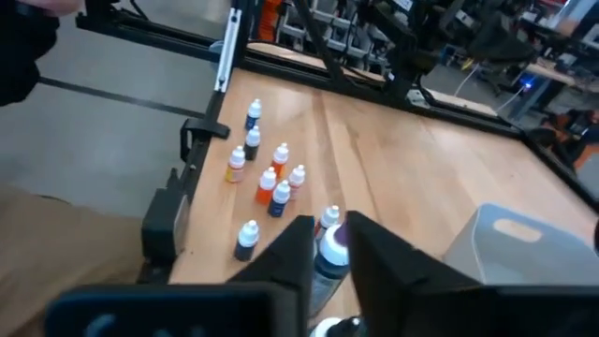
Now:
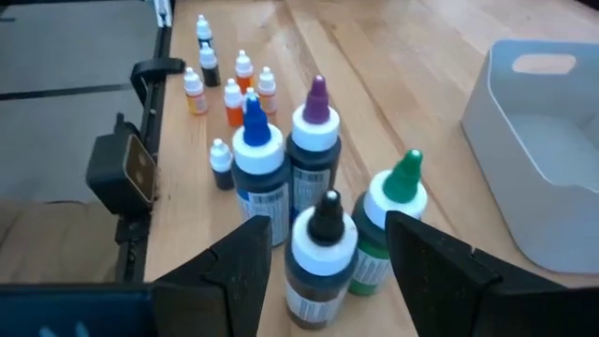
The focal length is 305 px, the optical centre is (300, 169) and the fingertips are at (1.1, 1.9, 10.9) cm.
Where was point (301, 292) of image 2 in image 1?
out of view
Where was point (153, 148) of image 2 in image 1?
[187, 202]
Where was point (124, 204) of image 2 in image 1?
[159, 252]
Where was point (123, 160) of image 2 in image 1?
[175, 217]
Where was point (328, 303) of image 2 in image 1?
out of view
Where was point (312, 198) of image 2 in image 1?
[315, 296]
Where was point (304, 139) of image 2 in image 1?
[328, 252]
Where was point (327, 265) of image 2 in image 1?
out of view
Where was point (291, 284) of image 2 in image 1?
out of view
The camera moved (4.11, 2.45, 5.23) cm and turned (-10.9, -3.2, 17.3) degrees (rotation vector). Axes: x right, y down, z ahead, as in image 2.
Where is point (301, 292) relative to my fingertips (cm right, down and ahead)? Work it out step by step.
Match in image 1: out of view, so can't triangulate
Depth by eye ≈ 14.1 cm
Right of the camera = (x - centre x) × depth / focal length = (301 - 300) × 14.1 / 305 = 0.0 cm
Down from the camera = (y - centre y) × depth / focal length = (292 - 169) × 14.1 / 305 = 5.7 cm
From the fingertips = (right, down, depth) - fingertips = (0.0, 5.7, 14.1) - (1.1, 1.9, 10.9) = (-1.1, 3.8, 3.2) cm
Between the fingers? no
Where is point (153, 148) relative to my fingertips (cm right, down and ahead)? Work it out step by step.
Match in image 1: (187, 202)
Lens distortion: small
Corrected for the turn = (187, 202) rotated by (10.9, 3.2, -17.3) degrees = (213, 173)
Parallax in x = 213 - 153 = 60 px
Pixels from centre = 213 - 300 = -87 px
Depth = (focal length × move right - pixels from centre × move ahead) / parallax = (305 × 4.11 - (-87) × 5.23) / 60 = (1253.55 - (-455.01)) / 60 = 1708.56 / 60 = 28.5 cm
Right of the camera = (x - centre x) × depth / focal length = (153 - 300) × 28.5 / 305 = -13.7 cm
Down from the camera = (y - centre y) × depth / focal length = (148 - 169) × 28.5 / 305 = -2.0 cm
From the fingertips = (right, down, depth) - fingertips = (-13.7, -2.0, 28.5) - (1.1, 1.9, 10.9) = (-14.8, -3.9, 17.6) cm
Between the fingers? no
